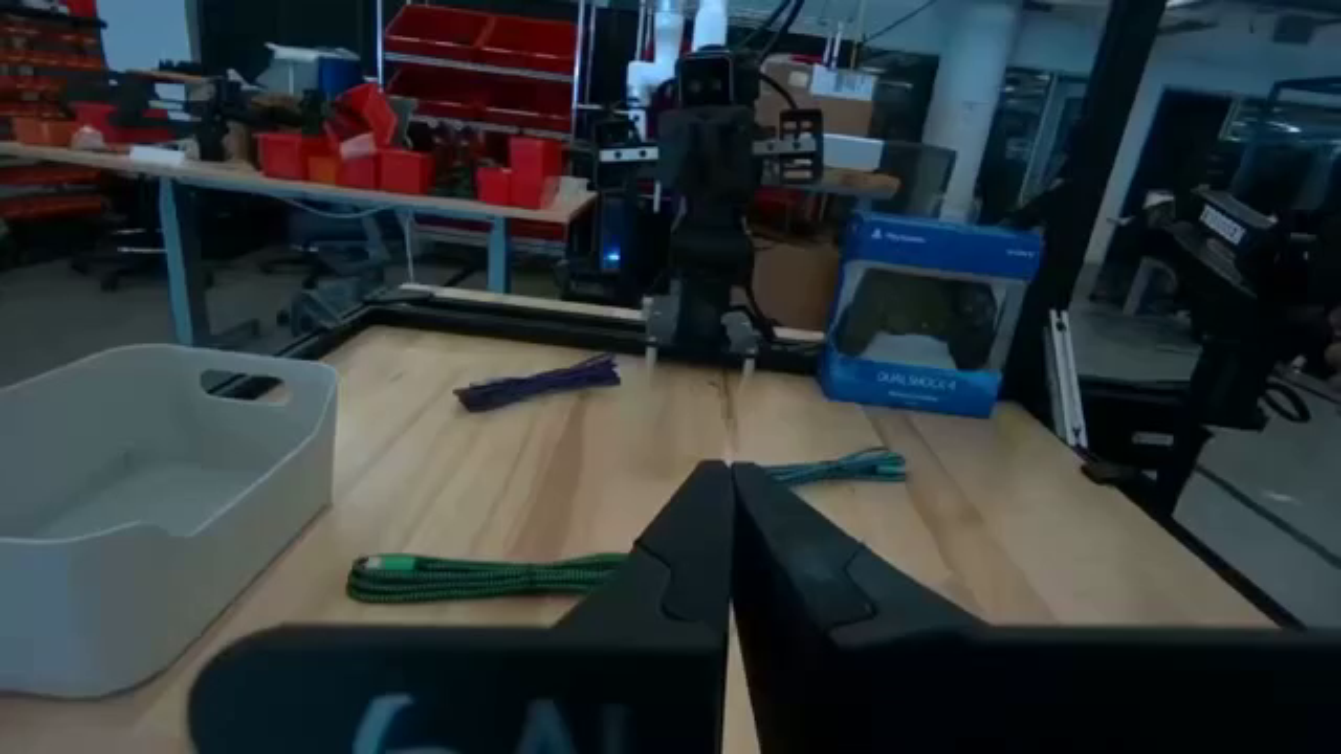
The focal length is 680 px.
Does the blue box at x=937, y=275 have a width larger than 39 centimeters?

no

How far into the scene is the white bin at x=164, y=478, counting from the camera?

42.6 centimeters

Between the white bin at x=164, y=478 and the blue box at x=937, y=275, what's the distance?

65.6 centimeters

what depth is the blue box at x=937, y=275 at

67.2 centimeters

